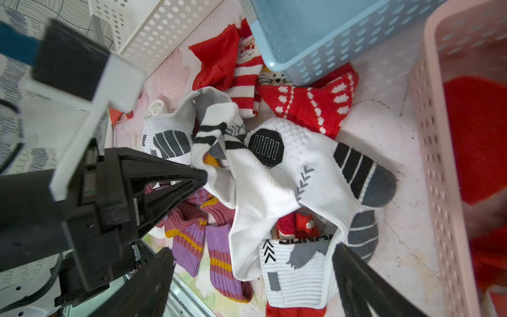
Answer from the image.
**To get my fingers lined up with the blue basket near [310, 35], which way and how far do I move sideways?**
78 millimetres to the right

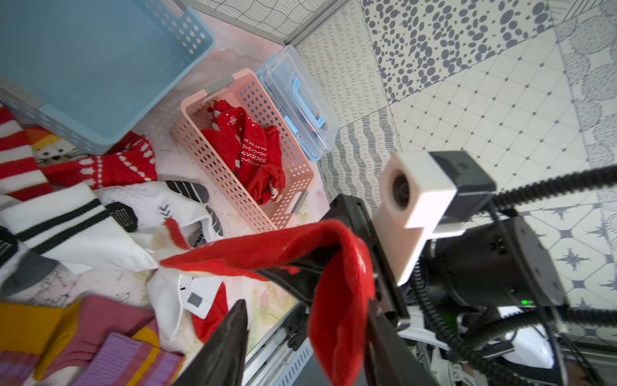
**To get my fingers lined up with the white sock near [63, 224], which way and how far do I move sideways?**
265 millimetres to the left

